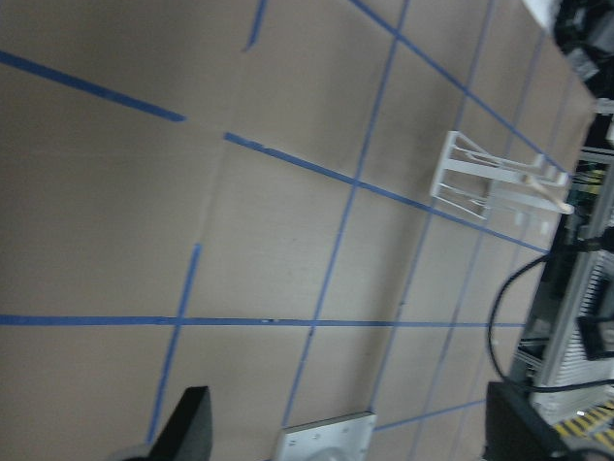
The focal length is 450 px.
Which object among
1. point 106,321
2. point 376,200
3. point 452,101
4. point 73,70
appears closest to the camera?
point 73,70

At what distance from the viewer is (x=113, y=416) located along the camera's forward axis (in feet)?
1.778

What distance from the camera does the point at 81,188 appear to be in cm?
45.1

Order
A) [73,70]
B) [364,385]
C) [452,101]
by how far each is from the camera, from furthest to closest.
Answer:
[364,385] → [452,101] → [73,70]

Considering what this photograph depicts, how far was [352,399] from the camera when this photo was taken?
0.876 metres

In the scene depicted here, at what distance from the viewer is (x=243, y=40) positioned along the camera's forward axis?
522 millimetres

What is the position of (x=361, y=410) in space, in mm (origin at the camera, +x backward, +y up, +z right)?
(-907, -363, 110)

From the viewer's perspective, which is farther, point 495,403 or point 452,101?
point 452,101

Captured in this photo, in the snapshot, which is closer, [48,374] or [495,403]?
[495,403]

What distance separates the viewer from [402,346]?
3.130ft

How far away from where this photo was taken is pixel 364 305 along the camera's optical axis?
81.8cm

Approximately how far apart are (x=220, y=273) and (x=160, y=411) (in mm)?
196

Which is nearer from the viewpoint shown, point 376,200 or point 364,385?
point 376,200

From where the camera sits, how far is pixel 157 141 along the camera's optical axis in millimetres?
488

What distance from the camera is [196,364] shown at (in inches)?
23.78

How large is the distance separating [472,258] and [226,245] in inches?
26.98

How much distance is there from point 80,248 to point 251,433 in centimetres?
41.6

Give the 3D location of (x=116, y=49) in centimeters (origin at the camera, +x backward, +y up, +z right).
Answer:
(-43.8, 17.5, -18.4)

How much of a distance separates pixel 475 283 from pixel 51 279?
3.052 ft

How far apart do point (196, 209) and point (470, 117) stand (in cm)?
60.9

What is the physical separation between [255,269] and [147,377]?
0.629ft

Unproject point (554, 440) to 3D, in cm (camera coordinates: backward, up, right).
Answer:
(-11.0, -5.2, 6.1)

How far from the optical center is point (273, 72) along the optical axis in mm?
559
